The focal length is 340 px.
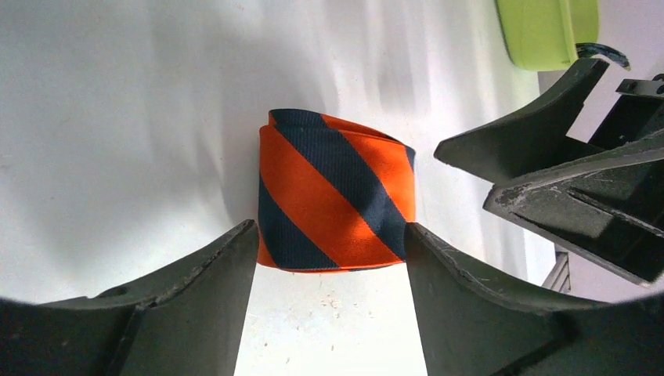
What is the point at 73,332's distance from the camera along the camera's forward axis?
0.048 meters

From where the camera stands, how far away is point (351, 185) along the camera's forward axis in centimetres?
14.8

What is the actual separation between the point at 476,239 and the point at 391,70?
220mm

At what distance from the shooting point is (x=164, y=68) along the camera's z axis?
0.149m

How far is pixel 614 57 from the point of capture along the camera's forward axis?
500 mm

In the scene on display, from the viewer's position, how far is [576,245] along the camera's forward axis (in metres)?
0.158

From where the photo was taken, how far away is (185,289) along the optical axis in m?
0.078

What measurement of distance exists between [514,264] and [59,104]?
51.4 cm

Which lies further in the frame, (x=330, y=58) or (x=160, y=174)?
(x=330, y=58)

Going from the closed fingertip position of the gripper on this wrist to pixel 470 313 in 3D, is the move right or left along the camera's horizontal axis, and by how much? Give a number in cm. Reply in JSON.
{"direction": "right", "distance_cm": 3.5}

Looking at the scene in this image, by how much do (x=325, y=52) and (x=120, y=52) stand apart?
122mm

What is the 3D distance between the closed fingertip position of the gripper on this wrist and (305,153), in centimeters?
3.5

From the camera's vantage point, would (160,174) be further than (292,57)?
No

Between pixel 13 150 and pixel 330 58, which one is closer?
pixel 13 150

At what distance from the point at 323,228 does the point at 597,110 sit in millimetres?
664

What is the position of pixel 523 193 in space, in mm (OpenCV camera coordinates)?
(85, 2, 151)

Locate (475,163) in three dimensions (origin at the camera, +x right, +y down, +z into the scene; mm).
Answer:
(100, -18, 237)

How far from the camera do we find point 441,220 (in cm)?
32.4

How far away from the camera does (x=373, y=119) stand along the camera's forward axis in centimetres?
25.5

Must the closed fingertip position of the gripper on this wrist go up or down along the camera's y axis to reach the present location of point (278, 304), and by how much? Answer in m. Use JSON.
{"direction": "down", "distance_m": 0.047}

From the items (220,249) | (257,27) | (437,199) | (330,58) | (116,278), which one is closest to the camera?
(220,249)

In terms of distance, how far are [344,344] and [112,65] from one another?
0.204m

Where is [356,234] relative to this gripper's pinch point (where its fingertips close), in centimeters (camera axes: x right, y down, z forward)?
(1.2, 0.3, 0.1)

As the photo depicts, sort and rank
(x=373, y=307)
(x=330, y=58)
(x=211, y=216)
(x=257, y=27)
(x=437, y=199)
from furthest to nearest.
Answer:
(x=437, y=199)
(x=373, y=307)
(x=330, y=58)
(x=257, y=27)
(x=211, y=216)

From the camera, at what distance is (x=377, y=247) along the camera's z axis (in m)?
0.156

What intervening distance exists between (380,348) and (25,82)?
252mm

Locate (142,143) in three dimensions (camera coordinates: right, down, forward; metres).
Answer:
(-0.082, -0.019, 0.142)
